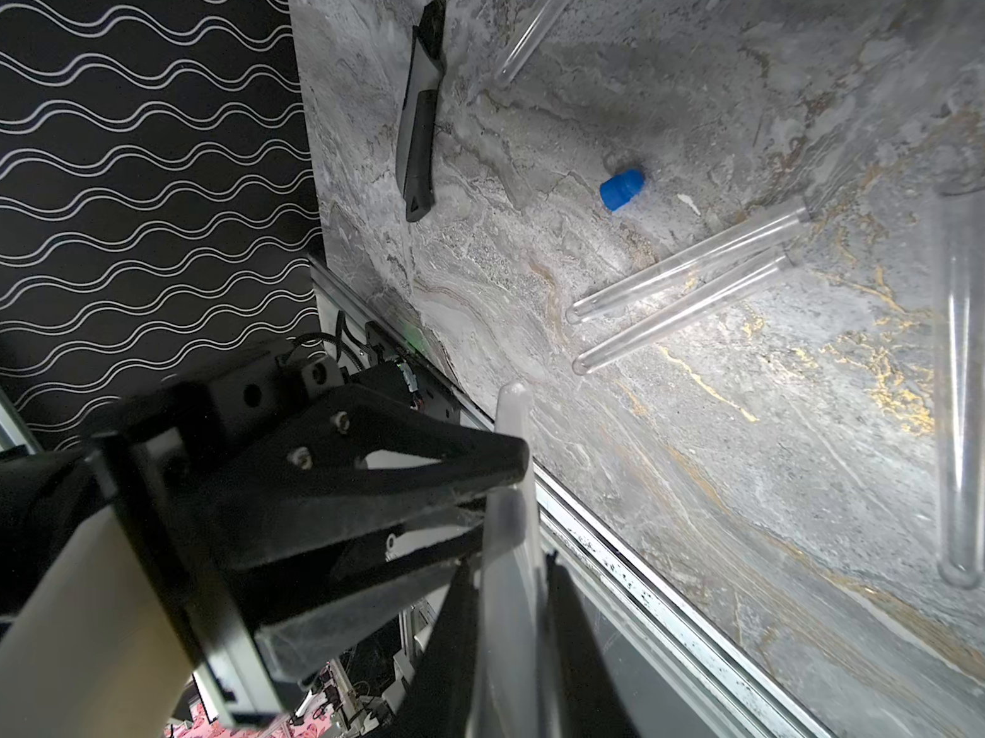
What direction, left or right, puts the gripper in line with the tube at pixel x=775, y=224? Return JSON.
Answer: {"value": "right"}
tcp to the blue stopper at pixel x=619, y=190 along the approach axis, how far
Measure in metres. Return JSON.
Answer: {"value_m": 0.181}
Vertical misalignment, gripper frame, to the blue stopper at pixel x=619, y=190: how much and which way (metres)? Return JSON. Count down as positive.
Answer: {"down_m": -0.058}
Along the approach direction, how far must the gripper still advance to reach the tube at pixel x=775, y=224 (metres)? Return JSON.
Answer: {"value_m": 0.134}
